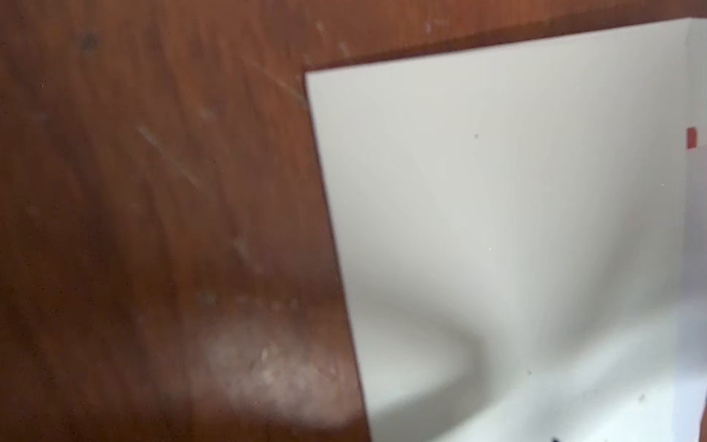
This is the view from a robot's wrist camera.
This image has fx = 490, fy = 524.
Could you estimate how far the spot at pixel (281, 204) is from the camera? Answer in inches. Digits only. 3.2
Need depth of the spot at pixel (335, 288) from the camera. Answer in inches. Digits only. 3.5
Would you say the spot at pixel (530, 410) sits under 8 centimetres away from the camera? no
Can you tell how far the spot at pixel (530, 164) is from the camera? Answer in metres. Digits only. 0.105
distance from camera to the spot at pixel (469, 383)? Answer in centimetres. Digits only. 10.8
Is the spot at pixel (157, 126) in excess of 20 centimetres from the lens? no
